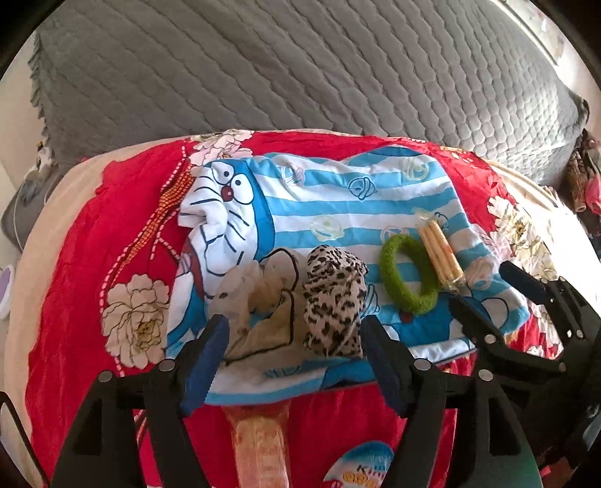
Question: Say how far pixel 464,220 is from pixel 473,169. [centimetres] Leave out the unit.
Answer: 23.8

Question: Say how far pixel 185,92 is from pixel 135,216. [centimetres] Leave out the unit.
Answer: 27.9

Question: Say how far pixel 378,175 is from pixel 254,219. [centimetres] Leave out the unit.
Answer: 15.3

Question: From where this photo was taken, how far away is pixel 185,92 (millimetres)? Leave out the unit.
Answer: 323

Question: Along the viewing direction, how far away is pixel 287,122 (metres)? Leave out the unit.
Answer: 0.413

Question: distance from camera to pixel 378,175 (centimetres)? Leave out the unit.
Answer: 25.0

